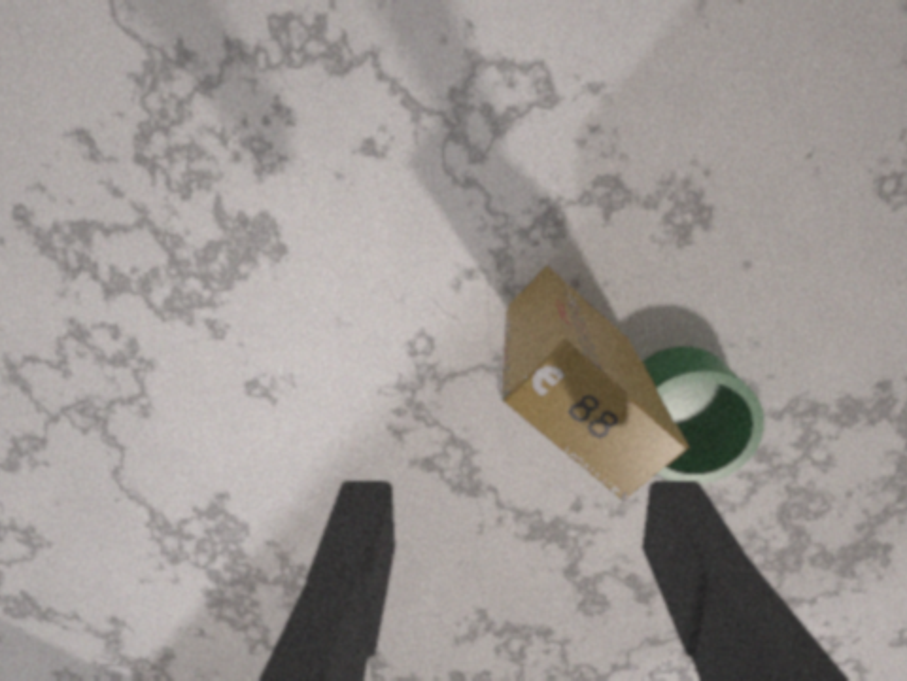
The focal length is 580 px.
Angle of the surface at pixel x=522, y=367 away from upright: 1 deg
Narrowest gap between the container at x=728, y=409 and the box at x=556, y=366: 0.010 m
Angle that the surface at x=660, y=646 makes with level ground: 0 deg
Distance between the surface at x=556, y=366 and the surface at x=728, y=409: 0.114 m
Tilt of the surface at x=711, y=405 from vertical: 90 deg
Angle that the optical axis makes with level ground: 69 deg
